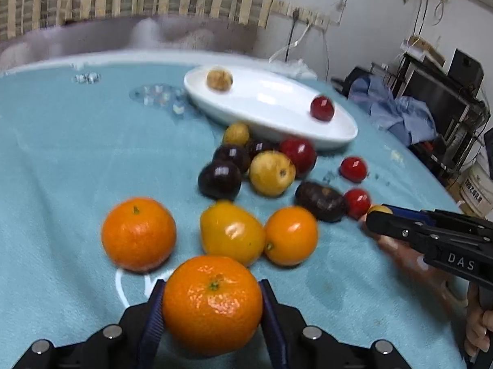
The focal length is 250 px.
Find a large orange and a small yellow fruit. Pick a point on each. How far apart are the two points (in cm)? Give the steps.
Large orange: at (212, 307), depth: about 9.2 cm
Small yellow fruit: at (271, 168), depth: about 19.0 cm
Offset in the image plane: about 8.8 cm
Depth offset = 19.0 - 9.2 = 9.8 cm
Total distance = sqrt(offset in the image plane^2 + depth offset^2) = sqrt(8.8^2 + 9.8^2) = 13.2 cm
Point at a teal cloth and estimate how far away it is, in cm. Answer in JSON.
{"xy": [0, 263], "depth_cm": 11.8}
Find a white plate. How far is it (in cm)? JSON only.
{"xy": [273, 104], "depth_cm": 35.7}
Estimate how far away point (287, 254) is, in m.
0.146
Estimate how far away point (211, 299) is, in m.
0.093
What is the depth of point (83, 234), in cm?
15.0
